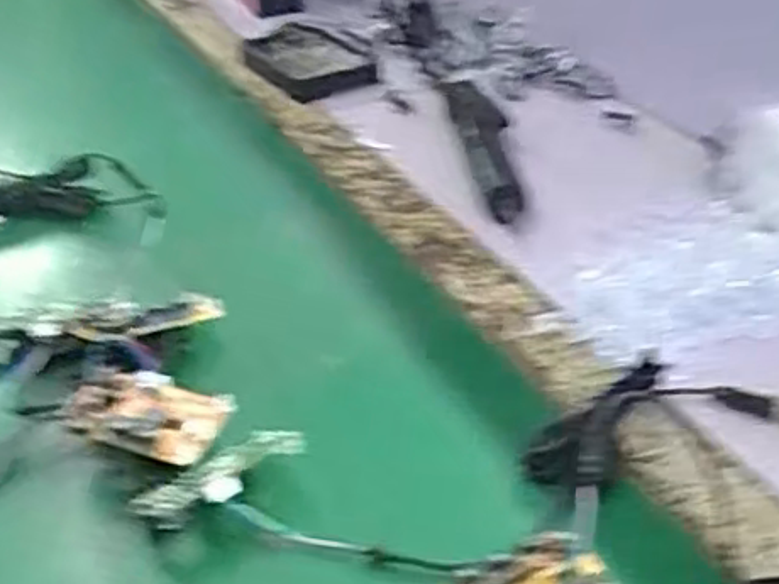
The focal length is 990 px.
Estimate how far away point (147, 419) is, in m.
0.51
